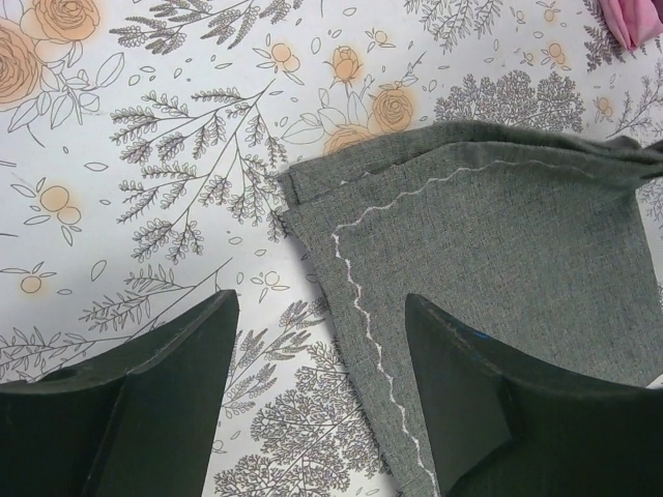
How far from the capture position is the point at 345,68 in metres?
0.237

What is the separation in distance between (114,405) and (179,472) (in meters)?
0.039

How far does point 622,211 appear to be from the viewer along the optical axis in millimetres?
309

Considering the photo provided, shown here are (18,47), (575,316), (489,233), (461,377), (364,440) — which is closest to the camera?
(461,377)

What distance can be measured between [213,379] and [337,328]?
0.418 ft

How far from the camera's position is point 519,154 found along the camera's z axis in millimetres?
263

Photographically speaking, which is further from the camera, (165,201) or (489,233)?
(489,233)

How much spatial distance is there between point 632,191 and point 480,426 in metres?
0.320

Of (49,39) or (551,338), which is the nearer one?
(49,39)

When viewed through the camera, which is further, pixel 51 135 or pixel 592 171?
pixel 592 171

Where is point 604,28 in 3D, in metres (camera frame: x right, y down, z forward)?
(0.211, -0.168, 0.302)

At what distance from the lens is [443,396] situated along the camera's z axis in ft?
0.336

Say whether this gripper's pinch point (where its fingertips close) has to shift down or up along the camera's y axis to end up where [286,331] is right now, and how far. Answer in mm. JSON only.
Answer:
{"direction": "down", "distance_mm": 28}

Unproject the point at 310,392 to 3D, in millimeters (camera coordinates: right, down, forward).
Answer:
(-8, 83, 240)

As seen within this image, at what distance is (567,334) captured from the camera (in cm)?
29.4

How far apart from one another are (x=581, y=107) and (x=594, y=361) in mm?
191

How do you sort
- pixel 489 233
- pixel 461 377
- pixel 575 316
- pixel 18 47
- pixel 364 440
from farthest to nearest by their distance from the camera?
pixel 575 316 > pixel 489 233 > pixel 364 440 > pixel 18 47 > pixel 461 377

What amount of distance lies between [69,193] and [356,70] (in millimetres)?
169

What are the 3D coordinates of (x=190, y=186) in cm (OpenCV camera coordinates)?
(-7.0, -3.4, 21.3)

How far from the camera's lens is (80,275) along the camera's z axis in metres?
0.198

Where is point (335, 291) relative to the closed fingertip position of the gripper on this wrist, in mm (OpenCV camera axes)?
(8, 5, 91)

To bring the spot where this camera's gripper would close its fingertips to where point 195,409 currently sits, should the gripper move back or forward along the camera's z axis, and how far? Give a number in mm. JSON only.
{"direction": "back", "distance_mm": 44}

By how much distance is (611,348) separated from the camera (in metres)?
0.305

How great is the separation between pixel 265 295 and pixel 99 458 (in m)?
0.167

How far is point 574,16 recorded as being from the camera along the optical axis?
0.958ft

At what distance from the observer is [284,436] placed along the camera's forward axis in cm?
23.7

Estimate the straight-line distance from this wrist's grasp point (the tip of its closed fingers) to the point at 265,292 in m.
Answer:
0.085
